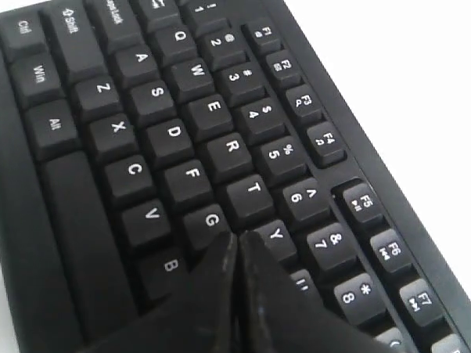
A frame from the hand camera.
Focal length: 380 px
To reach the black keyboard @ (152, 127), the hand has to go left.
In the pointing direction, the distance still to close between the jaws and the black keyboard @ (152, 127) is 4.5 centimetres.
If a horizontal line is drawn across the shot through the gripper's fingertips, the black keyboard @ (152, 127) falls above it.
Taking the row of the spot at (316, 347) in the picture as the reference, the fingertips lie above it.
